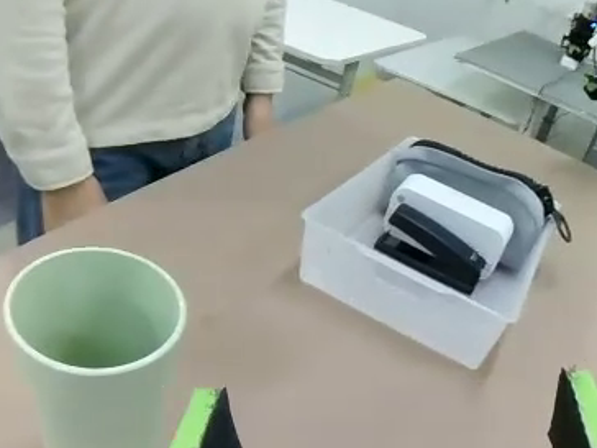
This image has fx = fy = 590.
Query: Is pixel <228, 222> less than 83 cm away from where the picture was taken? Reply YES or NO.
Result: YES
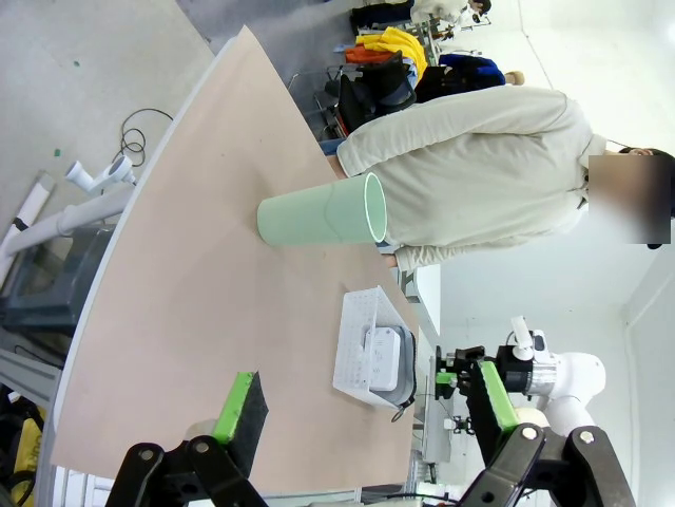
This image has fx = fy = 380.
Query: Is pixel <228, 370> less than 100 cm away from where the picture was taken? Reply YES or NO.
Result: YES
